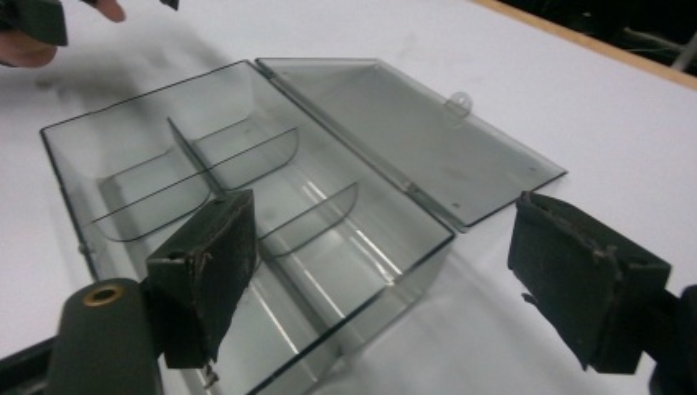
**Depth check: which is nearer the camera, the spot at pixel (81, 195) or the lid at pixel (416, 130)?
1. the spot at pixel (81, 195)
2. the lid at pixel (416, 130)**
1

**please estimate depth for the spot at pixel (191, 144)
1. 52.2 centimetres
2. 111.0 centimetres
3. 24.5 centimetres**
3

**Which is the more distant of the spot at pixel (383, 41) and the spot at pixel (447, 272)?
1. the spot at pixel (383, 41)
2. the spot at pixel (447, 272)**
1

